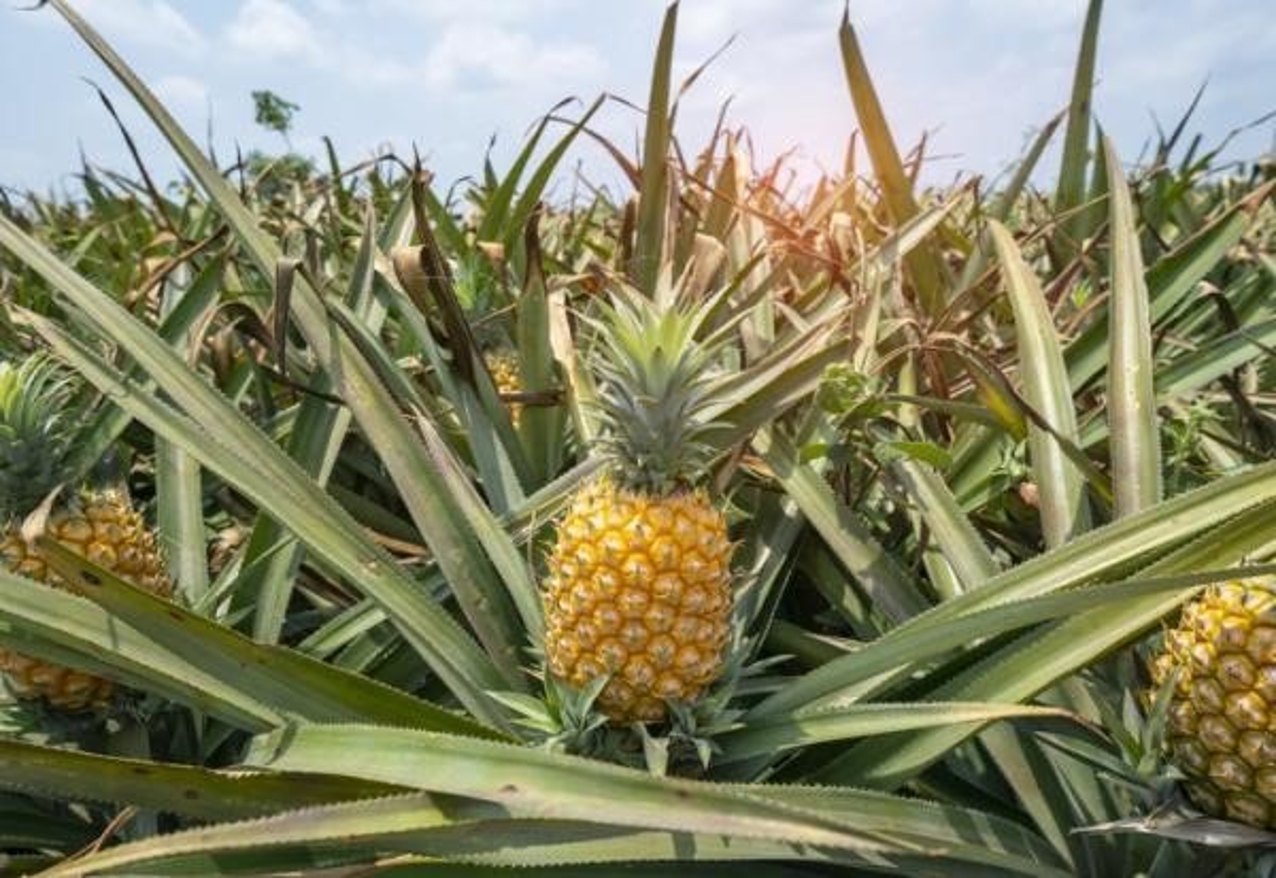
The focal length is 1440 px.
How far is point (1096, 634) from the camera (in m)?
0.906
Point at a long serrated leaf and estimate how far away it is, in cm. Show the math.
Pixel: (290, 507)
Edge pixels: (1, 239), (498, 685)
Apparent size = √((498 - 1)² + (685 - 239)²) = 668 px
True size ≈ 46.6 cm
Distance from the camera = focal length · true size / apparent size = 1440 · 46.6 / 668 = 100.5 cm
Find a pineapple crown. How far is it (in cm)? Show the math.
Pixel: (656, 390)
Edge pixels: (645, 296), (664, 492)
Apparent size = √((664 - 645)² + (492 - 296)²) = 197 px
True size ≈ 12.8 cm
Distance from the camera = focal length · true size / apparent size = 1440 · 12.8 / 197 = 93.6 cm
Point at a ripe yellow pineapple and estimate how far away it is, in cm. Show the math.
Pixel: (643, 526)
Edge pixels: (626, 721), (656, 305)
Apparent size = √((656 - 626)² + (721 - 305)²) = 417 px
True size ≈ 26.8 cm
Distance from the camera = focal length · true size / apparent size = 1440 · 26.8 / 417 = 92.5 cm
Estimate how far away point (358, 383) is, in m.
1.114
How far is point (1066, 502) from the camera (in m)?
1.088
